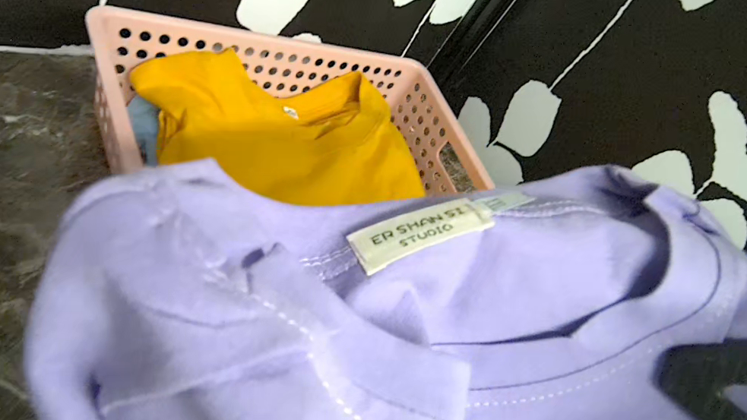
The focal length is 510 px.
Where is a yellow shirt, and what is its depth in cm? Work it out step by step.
Pixel: (312, 148)
Endpoints: (159, 108), (410, 153)
Apparent span = sqrt((410 - 159)^2 + (153 - 108)^2) = 255 px
Real span ≈ 22.0 cm
Distance = focal length * real span / apparent span = 510 * 22.0 / 255 = 44.0 cm
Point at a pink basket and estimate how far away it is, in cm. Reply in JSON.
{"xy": [292, 66], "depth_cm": 48.1}
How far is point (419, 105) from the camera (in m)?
0.526
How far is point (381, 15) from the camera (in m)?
0.611
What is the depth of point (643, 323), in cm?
15.5
